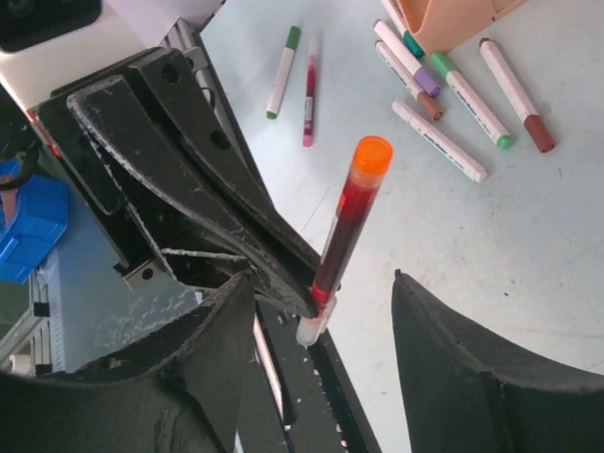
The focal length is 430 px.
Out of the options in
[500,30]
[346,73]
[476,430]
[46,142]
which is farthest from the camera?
[346,73]

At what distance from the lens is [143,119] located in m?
0.173

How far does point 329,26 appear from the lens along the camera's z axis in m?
0.518

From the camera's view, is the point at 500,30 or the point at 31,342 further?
the point at 31,342

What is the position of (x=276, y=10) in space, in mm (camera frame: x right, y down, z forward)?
(-35, -297, 595)

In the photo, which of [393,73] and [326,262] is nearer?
[326,262]

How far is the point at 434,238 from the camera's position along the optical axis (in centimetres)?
36.8

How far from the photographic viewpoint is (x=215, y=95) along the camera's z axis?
0.637 meters

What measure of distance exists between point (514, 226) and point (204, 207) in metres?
0.255

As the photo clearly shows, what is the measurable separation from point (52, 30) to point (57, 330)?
73.5 cm

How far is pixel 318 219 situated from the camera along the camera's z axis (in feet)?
1.500

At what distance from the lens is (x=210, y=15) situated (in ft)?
2.540

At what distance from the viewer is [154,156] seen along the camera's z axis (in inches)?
6.86

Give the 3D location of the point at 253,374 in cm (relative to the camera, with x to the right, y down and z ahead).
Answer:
(-5.1, 15.7, 45.9)

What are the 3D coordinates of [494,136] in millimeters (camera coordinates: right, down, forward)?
(158, -74, 344)

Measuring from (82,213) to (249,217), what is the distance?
748 millimetres

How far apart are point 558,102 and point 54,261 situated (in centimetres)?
87.1

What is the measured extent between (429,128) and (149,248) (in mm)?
275

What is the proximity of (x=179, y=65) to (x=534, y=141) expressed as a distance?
0.900 ft

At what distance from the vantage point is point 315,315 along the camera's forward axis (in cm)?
17.6

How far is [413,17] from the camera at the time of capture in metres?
0.399

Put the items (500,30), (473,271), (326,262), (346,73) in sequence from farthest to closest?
(346,73) → (500,30) → (473,271) → (326,262)

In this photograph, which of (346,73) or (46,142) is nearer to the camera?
(46,142)
